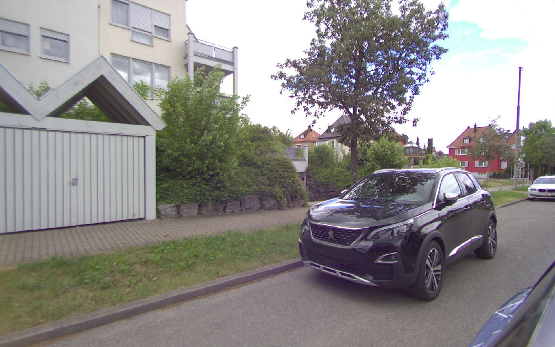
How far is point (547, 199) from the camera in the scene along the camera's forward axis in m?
17.1

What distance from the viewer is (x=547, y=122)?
64222mm

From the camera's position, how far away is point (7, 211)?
5.73 meters

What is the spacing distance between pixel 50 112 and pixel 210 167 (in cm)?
418

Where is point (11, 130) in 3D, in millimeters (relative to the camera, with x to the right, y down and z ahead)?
(-5286, -767, 5774)

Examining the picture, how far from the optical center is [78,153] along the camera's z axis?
6483 millimetres

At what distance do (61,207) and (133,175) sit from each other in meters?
1.60

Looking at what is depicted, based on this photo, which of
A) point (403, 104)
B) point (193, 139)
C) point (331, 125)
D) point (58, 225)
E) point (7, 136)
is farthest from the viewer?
point (193, 139)

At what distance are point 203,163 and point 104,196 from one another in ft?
8.99

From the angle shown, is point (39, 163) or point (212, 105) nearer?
point (39, 163)

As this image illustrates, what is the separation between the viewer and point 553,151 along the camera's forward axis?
1146 inches

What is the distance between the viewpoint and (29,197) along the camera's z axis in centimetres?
596

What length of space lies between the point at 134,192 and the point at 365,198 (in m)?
5.74

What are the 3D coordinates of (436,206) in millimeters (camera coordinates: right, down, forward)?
(2176, 458, 3830)

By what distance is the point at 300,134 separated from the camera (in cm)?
7699

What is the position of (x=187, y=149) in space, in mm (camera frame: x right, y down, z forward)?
(-2517, -595, 8383)

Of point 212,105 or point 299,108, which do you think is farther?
point 212,105

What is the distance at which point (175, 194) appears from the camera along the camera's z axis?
26.9 feet

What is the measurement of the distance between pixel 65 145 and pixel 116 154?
1.01 meters

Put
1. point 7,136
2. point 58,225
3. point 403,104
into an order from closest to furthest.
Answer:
1. point 7,136
2. point 58,225
3. point 403,104

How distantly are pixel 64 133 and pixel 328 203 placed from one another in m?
6.95

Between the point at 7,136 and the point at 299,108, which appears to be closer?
the point at 7,136

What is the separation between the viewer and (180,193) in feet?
27.0
